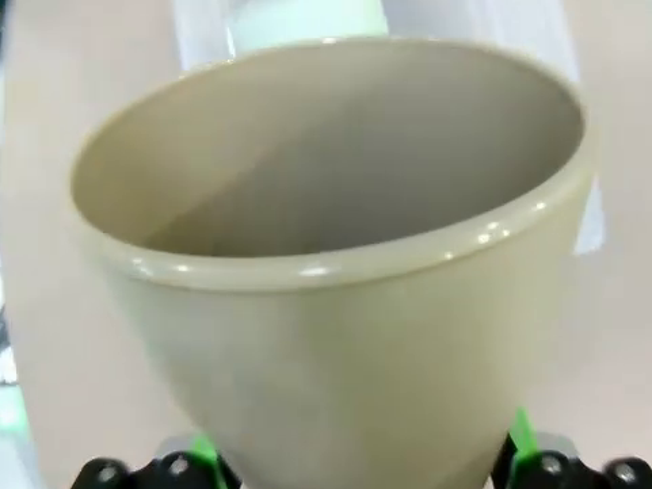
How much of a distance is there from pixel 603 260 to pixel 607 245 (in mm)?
11

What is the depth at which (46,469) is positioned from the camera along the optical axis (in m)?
0.348

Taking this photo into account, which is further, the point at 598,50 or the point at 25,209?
the point at 25,209

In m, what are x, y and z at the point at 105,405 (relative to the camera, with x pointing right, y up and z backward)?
(-0.173, -0.123, -0.342)

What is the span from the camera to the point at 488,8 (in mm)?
330

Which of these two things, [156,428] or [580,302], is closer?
[580,302]

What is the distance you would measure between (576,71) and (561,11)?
53 millimetres

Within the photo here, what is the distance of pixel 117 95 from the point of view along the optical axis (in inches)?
14.05

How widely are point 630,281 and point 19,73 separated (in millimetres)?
539

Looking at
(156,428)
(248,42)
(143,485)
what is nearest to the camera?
(143,485)

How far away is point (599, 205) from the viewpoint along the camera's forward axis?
31.0cm

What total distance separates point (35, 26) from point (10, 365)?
15.50 inches

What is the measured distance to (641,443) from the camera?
296mm

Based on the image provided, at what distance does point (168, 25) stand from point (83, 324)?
245 mm

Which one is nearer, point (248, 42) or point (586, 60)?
point (248, 42)

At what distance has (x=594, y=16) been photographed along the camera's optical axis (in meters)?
0.320

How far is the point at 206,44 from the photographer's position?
352mm

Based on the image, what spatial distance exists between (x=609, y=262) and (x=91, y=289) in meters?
0.383

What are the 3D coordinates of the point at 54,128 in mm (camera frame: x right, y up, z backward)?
(-229, 97, -362)

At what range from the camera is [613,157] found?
1.022ft

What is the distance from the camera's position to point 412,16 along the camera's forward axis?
1.101 feet

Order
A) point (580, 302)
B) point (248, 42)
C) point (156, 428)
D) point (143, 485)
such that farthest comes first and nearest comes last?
point (156, 428) > point (580, 302) > point (248, 42) > point (143, 485)

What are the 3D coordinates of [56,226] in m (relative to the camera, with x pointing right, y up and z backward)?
(-0.218, 0.015, -0.355)
